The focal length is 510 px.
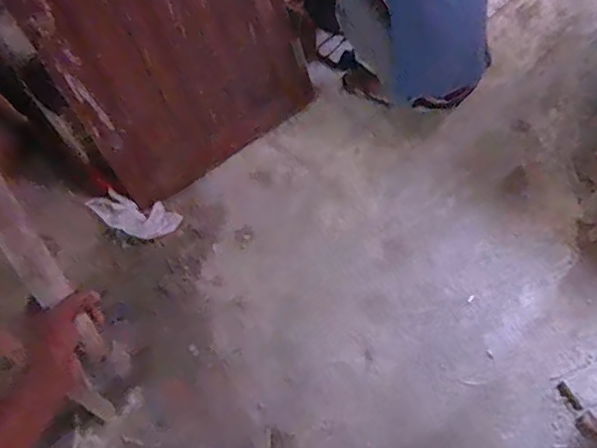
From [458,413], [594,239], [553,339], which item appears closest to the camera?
[458,413]

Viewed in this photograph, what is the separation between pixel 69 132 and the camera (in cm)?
155.6

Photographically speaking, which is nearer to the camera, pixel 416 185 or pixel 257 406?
pixel 257 406

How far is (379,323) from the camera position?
152.9 centimetres

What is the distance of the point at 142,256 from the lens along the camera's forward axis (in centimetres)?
162.7

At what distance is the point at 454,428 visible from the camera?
134.3 centimetres

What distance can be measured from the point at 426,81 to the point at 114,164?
1.11 m

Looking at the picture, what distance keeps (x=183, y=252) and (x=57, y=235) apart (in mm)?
386

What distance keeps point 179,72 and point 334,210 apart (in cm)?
68.0

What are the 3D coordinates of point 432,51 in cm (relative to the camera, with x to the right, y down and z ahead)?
(47.7, -61.2, 180.2)

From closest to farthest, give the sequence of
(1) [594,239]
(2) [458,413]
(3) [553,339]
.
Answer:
(2) [458,413]
(3) [553,339]
(1) [594,239]

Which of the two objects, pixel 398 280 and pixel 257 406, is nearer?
pixel 257 406

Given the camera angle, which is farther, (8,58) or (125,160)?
(125,160)

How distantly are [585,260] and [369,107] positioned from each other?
0.92 metres

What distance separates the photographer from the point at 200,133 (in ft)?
5.66

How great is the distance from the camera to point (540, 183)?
1.75 meters

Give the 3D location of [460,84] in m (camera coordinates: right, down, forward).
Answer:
(0.563, -0.485, 1.760)

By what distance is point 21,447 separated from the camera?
1369 mm

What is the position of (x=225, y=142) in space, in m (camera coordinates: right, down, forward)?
(-0.257, -0.285, 1.785)

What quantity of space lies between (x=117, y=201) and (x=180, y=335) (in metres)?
0.47

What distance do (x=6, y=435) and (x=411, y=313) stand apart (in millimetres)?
1180

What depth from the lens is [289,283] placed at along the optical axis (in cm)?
163.6

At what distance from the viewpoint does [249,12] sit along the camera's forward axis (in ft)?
5.84
